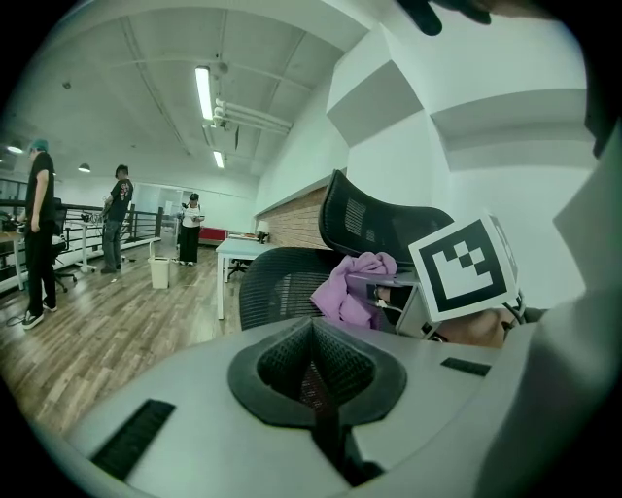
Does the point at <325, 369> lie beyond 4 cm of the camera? Yep
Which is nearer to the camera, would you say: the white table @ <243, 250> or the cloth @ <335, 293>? The cloth is closer.
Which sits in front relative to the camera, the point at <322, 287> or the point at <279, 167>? The point at <322, 287> sits closer.
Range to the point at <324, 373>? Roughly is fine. I'd say 9 cm.
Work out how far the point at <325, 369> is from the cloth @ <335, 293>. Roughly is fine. Best guess: 11 cm.
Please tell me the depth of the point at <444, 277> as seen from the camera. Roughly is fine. It's roughly 9 cm from the lens.
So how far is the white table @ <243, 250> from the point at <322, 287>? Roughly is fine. About 142 cm.
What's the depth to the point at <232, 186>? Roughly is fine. It's about 415 cm away.
